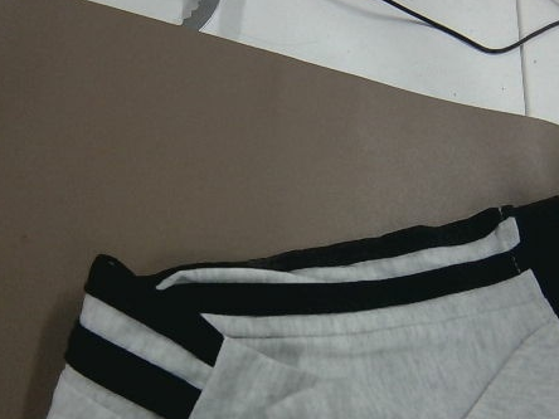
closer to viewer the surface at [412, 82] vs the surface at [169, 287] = surface at [169, 287]
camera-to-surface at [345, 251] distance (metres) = 0.236
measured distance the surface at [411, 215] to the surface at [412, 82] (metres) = 0.213
